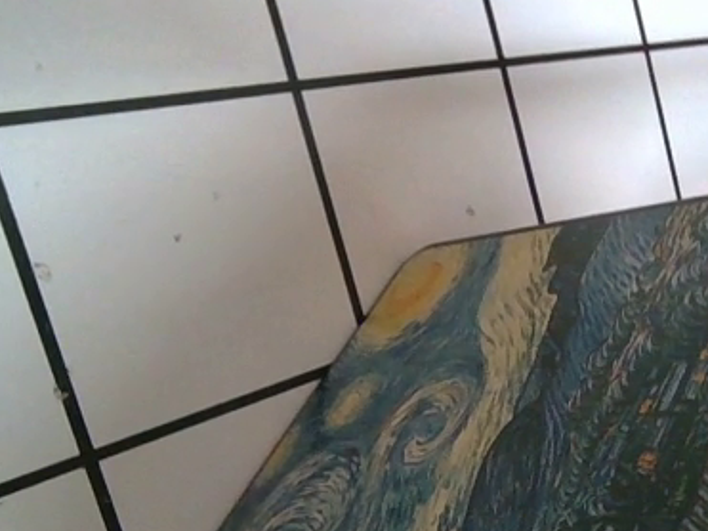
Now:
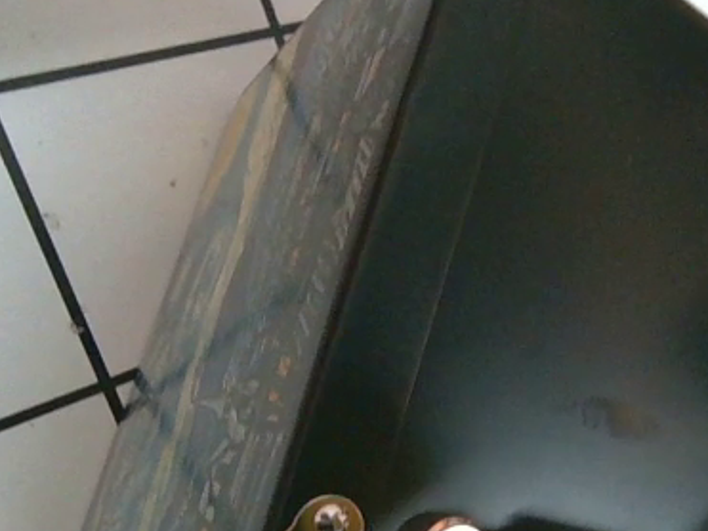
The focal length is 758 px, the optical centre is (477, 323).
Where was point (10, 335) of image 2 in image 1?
out of view
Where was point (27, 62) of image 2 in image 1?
[30, 95]
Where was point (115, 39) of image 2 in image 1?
[128, 78]
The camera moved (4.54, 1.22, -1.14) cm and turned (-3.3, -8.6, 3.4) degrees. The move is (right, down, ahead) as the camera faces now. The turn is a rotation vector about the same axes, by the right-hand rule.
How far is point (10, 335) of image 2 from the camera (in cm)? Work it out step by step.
In image 1: out of view, so can't triangulate
Estimated depth ≈ 23.7 cm
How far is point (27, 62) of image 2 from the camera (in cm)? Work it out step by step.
In image 1: (30, 95)
Lens distortion: small
Corrected for the turn = (30, 95) rotated by (3.3, 8.6, -3.4) degrees = (153, 88)
Parallax in x = 153 - 27 = 126 px
Pixels from centre = 153 - 477 = -324 px
Depth = (focal length × move right - pixels from centre × move ahead) / parallax = (758 × 4.54 - (-324) × (-1.14)) / 126 = (3441.32 - 369.36) / 126 = 3071.96 / 126 = 24.4 cm
